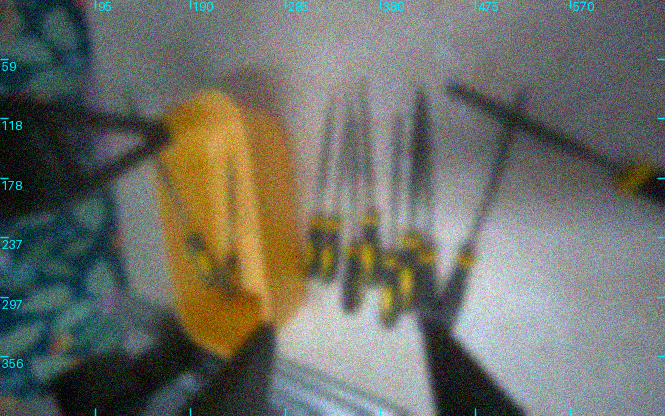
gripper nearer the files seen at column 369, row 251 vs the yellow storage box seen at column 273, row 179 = the files
